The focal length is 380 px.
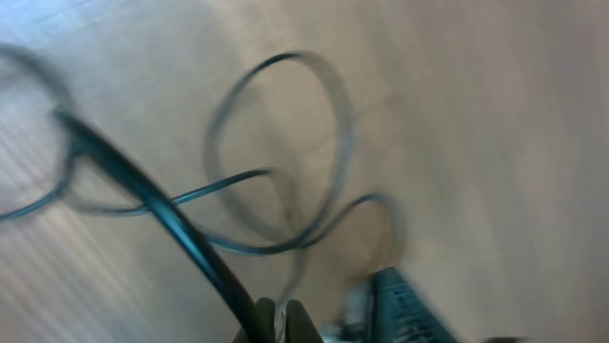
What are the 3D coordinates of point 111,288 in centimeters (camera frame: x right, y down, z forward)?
(-12.0, 7.3, 22.5)

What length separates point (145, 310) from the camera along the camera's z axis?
0.236 meters

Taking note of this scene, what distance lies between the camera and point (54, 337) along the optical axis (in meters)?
0.213

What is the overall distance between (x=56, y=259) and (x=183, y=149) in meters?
0.097

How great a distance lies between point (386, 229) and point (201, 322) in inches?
6.58

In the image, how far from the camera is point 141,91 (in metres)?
0.219

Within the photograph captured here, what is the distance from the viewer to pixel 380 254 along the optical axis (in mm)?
326

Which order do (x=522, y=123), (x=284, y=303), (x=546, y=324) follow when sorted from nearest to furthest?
(x=284, y=303)
(x=522, y=123)
(x=546, y=324)

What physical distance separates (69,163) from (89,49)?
64mm

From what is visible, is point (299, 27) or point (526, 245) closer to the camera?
point (299, 27)

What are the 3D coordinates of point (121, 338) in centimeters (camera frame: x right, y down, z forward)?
(-11.7, 10.8, 23.2)

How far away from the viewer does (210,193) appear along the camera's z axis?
0.247 meters

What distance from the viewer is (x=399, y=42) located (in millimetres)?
303

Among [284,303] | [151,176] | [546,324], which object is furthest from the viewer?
[546,324]

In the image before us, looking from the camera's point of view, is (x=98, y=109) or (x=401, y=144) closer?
(x=98, y=109)

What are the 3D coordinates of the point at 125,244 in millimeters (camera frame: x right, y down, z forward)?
(-111, 45, 225)

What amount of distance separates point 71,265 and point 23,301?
3.2 cm

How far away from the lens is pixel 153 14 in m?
0.216

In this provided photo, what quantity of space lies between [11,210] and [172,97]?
0.355ft

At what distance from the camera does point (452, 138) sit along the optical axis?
1.135 ft

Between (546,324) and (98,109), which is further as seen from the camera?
(546,324)

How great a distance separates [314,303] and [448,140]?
18.5 cm

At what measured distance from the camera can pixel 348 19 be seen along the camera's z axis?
278 mm
